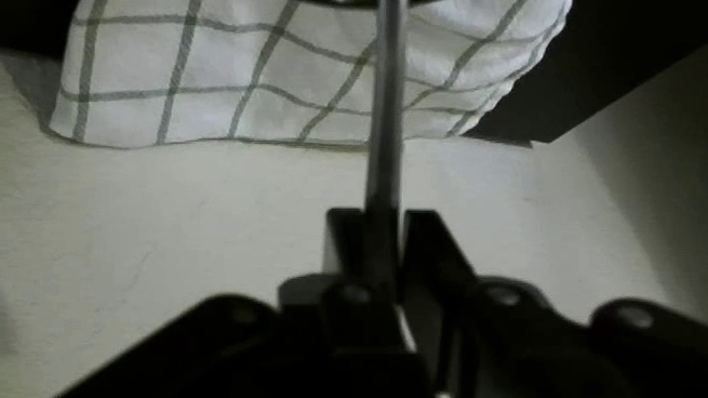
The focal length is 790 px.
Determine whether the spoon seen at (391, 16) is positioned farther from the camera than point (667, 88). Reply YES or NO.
NO
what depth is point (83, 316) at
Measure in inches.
Maybe 11.7 inches.
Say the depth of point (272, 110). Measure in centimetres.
Close to 36.8 centimetres.
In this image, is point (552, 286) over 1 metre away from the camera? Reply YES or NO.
NO
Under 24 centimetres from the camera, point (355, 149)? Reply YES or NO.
NO
